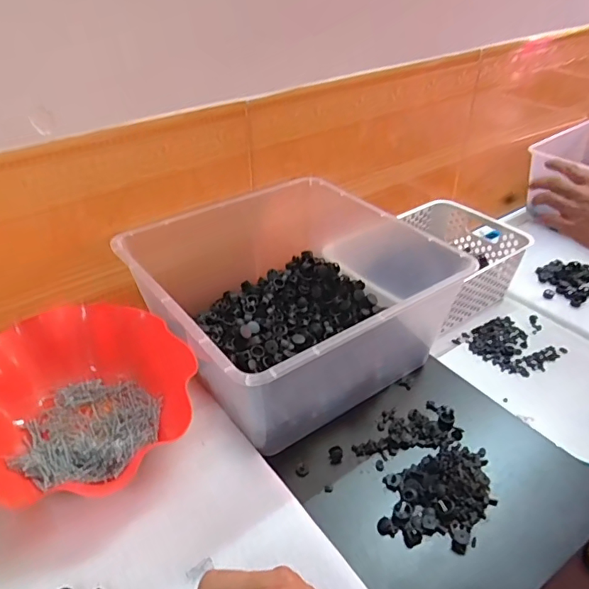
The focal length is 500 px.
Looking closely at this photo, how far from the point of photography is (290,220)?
2.411 feet

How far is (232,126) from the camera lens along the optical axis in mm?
625

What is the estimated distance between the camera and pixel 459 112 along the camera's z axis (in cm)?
94.6

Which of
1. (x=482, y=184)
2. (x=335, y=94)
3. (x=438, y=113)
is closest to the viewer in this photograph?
(x=335, y=94)

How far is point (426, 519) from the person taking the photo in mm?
433

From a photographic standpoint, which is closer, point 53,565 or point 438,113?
point 53,565

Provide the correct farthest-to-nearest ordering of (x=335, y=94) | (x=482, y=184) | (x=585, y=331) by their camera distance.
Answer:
(x=482, y=184), (x=585, y=331), (x=335, y=94)

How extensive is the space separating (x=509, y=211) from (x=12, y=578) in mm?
1081

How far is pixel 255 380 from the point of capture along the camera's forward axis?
39.1cm

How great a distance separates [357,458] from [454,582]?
144mm

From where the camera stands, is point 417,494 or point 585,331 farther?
point 585,331

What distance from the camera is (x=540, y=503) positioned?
44.4 cm

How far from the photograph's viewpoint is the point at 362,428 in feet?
1.750

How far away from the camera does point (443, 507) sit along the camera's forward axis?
436 mm

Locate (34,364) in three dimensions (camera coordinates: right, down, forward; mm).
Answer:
(-277, 75, 531)

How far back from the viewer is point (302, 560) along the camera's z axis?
1.308 ft

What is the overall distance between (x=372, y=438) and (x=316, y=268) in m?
0.272

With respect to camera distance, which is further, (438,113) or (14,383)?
(438,113)

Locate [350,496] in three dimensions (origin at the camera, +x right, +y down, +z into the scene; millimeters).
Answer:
(53, 192, 460)

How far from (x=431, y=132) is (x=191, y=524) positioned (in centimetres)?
85.5

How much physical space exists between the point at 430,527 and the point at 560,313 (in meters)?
0.571

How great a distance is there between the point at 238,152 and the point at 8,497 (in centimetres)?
45.2

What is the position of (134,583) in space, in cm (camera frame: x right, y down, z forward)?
(-13.0, 23.4, 38.6)
